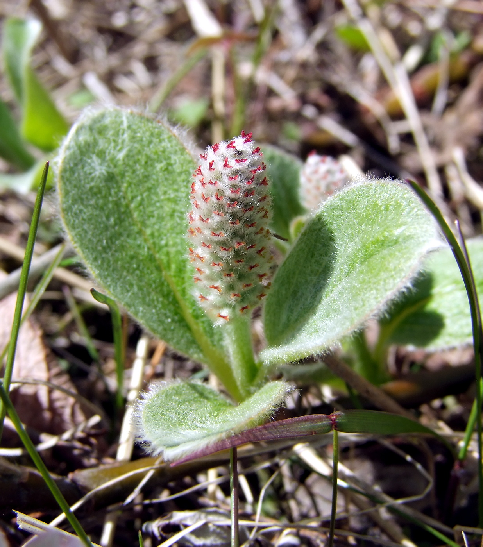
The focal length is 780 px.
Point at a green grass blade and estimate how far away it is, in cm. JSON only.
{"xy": [116, 341], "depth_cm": 12.6}
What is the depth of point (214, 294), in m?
0.110
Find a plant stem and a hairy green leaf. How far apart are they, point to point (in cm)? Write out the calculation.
Plant stem: at (241, 351), depth: about 11.8 cm
Hairy green leaf: at (138, 224), depth: about 12.2 cm
Offset in the image plane: about 2.5 cm
Depth offset = 12.2 - 11.8 = 0.4 cm
Total distance = sqrt(offset in the image plane^2 + depth offset^2) = sqrt(2.5^2 + 0.4^2) = 2.5 cm
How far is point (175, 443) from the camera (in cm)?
9.8
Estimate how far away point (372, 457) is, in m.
0.132
